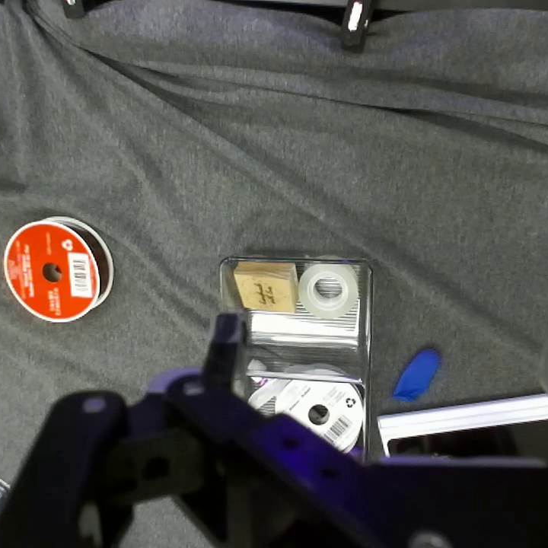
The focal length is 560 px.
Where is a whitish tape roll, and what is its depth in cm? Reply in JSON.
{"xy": [342, 304], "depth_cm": 50.6}
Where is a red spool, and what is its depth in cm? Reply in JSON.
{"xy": [37, 277], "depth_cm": 53.9}
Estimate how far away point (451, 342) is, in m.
0.52
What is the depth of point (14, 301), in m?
0.58
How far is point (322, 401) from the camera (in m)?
0.52
